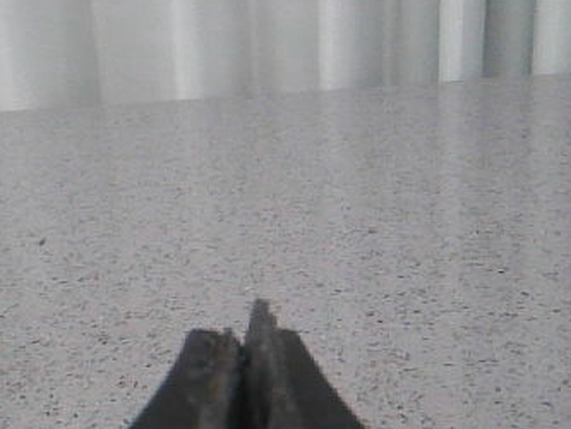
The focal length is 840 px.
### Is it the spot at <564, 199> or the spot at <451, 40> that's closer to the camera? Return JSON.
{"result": "spot at <564, 199>"}

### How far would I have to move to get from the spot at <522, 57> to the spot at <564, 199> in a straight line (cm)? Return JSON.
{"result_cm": 35.6}

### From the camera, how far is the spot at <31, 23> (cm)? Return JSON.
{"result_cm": 72.2}

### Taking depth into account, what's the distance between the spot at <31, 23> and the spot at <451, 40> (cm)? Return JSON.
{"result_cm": 37.3}

